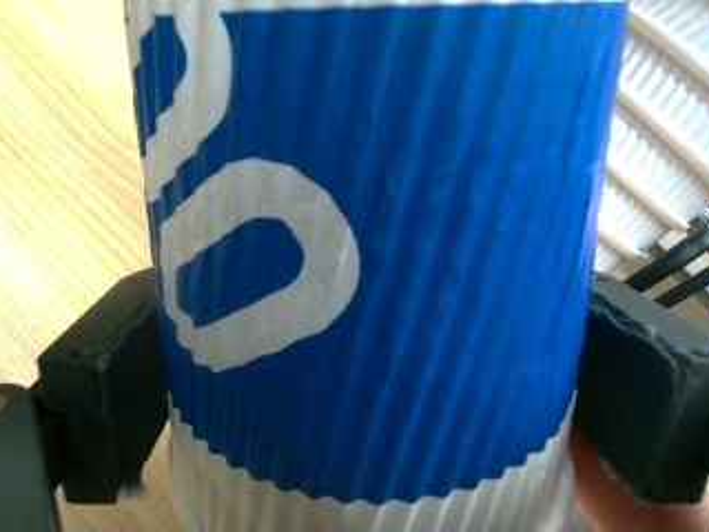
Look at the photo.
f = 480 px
Which is closer: the surface at x=419, y=23, the surface at x=705, y=311?
surface at x=419, y=23
What is the direct line distance between the surface at x=74, y=138 and the surface at x=419, y=23 (centimetres)? Just the number.
19.1
What distance is the surface at x=517, y=486 from the camera at (centimetres)? Just the number.
6.6
what depth is the surface at x=674, y=435 at
[centimetres] Just the number.
6.7
Which is closer to the camera if you compare the surface at x=160, y=271 and the surface at x=74, y=138?
surface at x=160, y=271
Depth estimate for the surface at x=371, y=134, please. [centimetres] Just the number.
4.5
How far is it from the surface at x=371, y=134 over to the surface at x=674, y=435 (centimetres)? Just the number.
5.8
